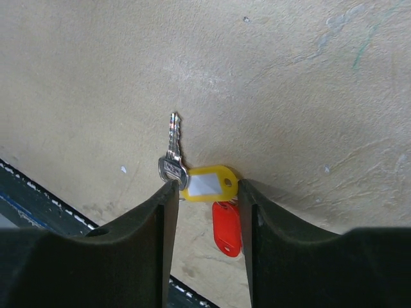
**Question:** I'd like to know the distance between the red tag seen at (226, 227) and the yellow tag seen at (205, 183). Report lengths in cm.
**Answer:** 3.3 centimetres

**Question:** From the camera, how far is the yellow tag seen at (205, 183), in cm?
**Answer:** 15.3 centimetres

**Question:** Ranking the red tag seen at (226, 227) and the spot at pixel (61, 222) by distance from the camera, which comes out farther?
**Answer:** the spot at pixel (61, 222)

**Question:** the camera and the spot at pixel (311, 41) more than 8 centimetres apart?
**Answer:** yes

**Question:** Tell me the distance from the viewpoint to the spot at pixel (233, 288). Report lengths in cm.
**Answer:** 20.7 centimetres

